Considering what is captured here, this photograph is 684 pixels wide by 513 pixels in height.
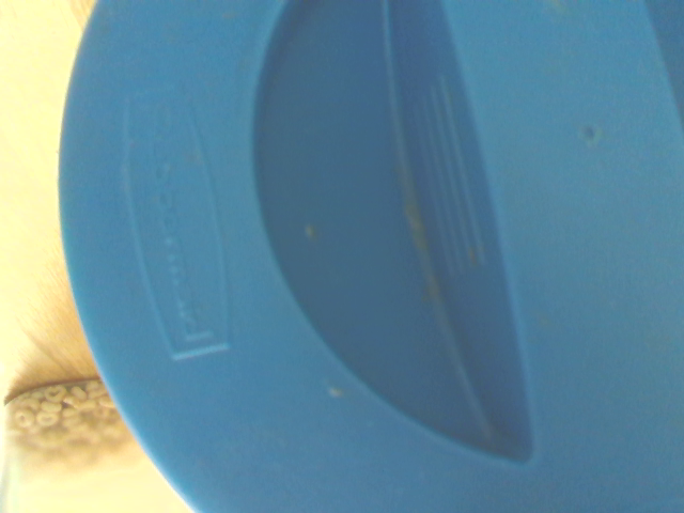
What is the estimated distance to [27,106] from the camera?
31.3 cm

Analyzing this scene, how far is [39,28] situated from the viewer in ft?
0.933

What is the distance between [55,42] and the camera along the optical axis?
0.291m

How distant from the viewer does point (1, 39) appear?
283 millimetres

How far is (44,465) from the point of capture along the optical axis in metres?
0.476

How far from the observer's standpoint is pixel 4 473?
18.80 inches

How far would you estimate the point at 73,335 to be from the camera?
0.467 metres

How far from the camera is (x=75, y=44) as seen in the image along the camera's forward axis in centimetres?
29.5

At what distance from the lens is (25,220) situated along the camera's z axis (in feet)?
1.215
